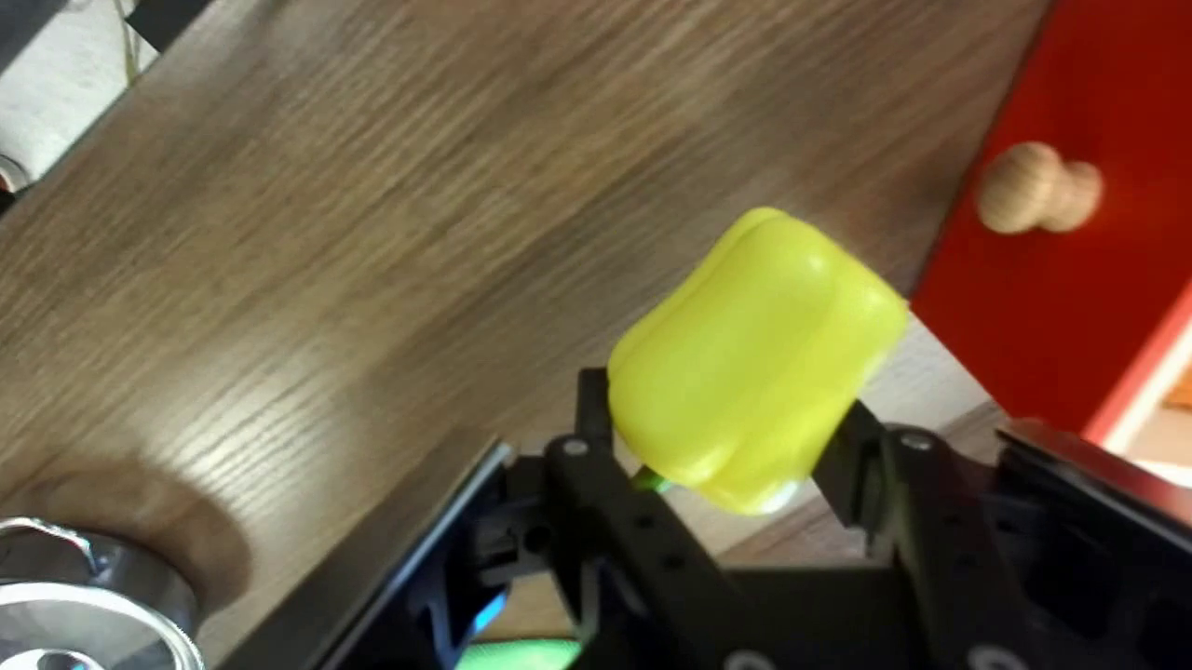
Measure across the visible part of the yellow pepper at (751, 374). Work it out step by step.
True size ≈ 4.8 cm
Edge pixels: (658, 304), (832, 436)
Size in pixels = √((832 − 658)² + (436 − 304)²) = 218 px
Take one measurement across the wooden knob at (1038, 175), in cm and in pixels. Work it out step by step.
True size ≈ 2.2 cm
Edge pixels: (1037, 141), (1040, 229)
Size in pixels = √((1040 − 1037)² + (229 − 141)²) = 88 px
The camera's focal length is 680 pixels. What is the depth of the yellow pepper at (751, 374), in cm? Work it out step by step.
Distance from the camera = focal length × true size ÷ size in pixels = 680 × 4.8 ÷ 218 = 15.0 cm
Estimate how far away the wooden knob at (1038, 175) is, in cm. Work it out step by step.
Distance from the camera = focal length × true size ÷ size in pixels = 680 × 2.2 ÷ 88 = 17.0 cm
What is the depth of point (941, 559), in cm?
8.9
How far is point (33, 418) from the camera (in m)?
0.236
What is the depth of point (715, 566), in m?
0.088
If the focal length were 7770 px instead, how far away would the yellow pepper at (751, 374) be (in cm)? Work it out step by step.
Distance from the camera = focal length × true size ÷ size in pixels = 7770 × 4.8 ÷ 218 = 171.1 cm
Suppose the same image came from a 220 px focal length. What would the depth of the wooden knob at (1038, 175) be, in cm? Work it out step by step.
Distance from the camera = focal length × true size ÷ size in pixels = 220 × 2.2 ÷ 88 = 5.5 cm
